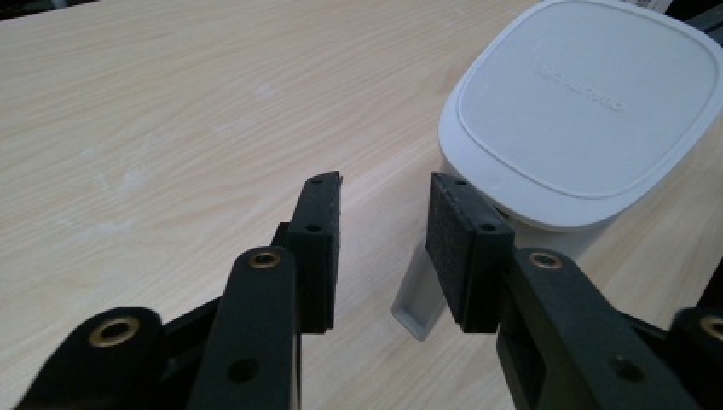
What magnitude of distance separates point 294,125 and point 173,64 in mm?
148

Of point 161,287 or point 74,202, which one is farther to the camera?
point 74,202

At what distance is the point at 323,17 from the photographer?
0.43m

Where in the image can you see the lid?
(578, 110)

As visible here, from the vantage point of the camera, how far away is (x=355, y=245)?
238 mm

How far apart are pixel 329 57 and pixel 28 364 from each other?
1.076ft

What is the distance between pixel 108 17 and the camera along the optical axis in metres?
0.40

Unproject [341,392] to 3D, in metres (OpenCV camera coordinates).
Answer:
(-0.010, 0.093, 0.184)

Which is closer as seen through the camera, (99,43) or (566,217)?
(566,217)

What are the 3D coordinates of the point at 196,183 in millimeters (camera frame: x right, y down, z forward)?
(-116, -15, 260)

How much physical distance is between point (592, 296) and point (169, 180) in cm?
26.6

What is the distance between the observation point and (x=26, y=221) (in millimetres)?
232

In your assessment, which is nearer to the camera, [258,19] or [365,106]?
[365,106]

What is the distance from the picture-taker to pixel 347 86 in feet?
1.13

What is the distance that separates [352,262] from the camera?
23.0 centimetres

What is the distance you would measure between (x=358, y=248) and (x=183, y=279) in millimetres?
106

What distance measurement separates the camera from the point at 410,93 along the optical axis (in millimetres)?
346

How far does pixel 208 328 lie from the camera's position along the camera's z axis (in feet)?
0.23
